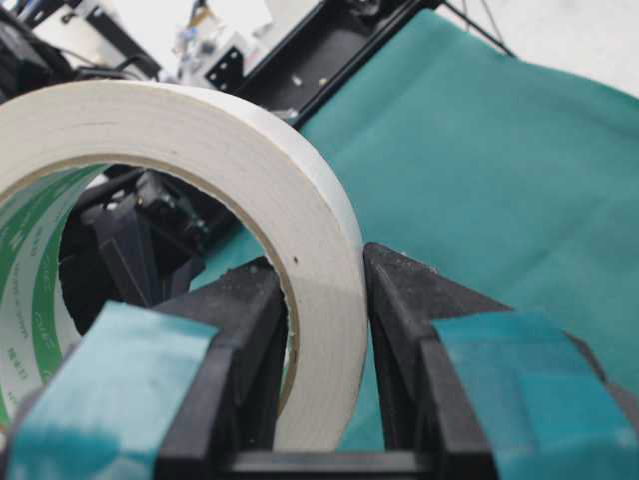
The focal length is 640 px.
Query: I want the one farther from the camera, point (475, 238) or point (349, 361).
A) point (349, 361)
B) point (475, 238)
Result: B) point (475, 238)
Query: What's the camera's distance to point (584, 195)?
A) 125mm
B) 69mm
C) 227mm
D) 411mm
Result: D) 411mm
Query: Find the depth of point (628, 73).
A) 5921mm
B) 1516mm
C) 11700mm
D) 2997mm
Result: B) 1516mm
